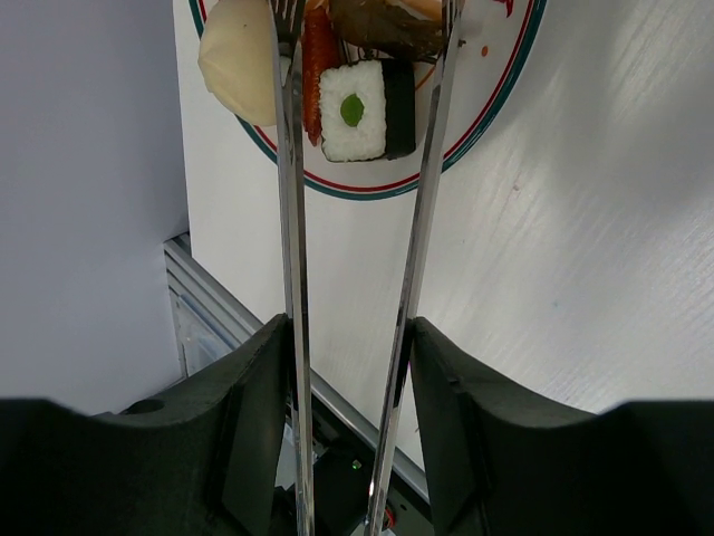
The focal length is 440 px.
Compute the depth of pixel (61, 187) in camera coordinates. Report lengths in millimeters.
~362 millimeters
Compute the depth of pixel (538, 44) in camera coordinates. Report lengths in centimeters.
~16 centimeters
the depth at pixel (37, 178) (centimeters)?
~34 centimeters
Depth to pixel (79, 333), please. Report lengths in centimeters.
~47 centimeters
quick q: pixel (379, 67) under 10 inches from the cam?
yep
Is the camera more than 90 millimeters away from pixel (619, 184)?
yep
